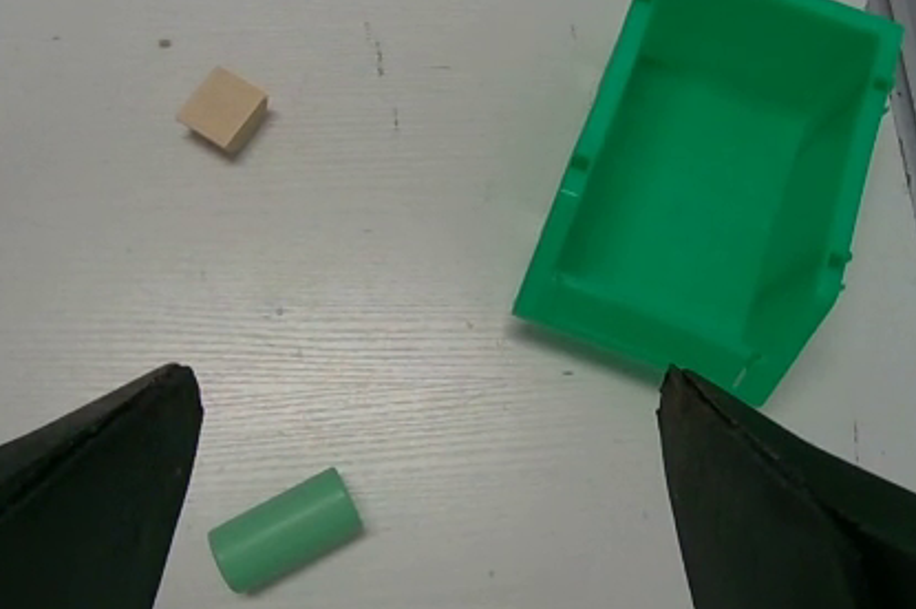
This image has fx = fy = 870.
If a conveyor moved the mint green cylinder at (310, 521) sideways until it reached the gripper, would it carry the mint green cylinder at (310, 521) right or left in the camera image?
right
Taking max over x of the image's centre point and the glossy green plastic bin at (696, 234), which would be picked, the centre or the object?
the object
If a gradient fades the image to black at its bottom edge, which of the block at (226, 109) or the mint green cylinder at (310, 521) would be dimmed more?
the mint green cylinder
